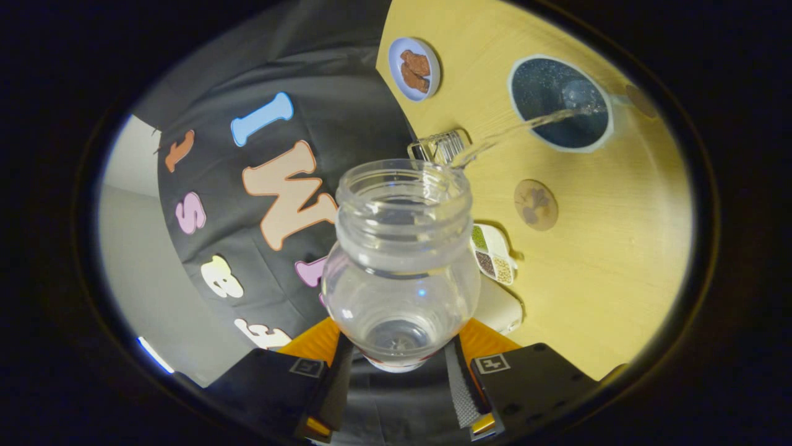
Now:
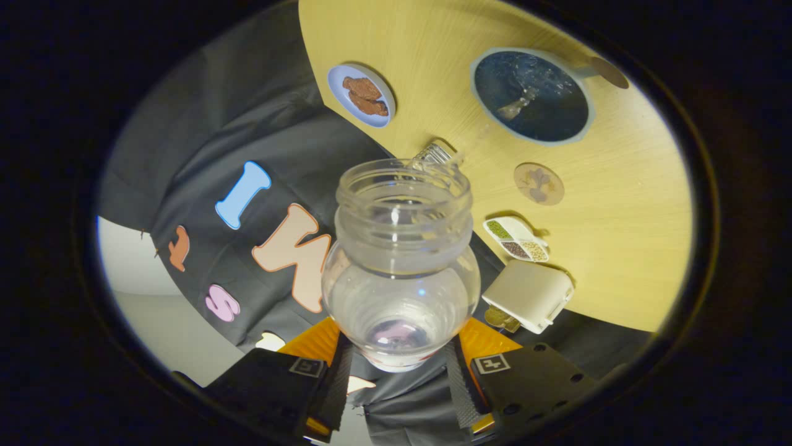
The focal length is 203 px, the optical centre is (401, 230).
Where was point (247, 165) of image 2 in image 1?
[279, 94]
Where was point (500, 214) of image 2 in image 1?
[486, 222]
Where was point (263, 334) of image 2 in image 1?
[214, 257]
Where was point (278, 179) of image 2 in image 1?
[300, 116]
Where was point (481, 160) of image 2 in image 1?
[492, 163]
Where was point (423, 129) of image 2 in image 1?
[452, 116]
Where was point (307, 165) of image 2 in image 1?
[330, 116]
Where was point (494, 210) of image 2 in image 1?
[483, 216]
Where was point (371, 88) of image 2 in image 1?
[424, 65]
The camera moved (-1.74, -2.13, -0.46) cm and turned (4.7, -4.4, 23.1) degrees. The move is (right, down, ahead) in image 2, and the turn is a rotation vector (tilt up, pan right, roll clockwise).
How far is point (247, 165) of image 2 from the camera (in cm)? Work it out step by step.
Same point in image 1: (279, 94)
Lens distortion: too large to triangulate
Depth ≈ 61.9 cm
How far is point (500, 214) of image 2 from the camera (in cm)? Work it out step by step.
Same point in image 1: (486, 222)
Lens distortion: too large to triangulate
Depth ≈ 39.9 cm
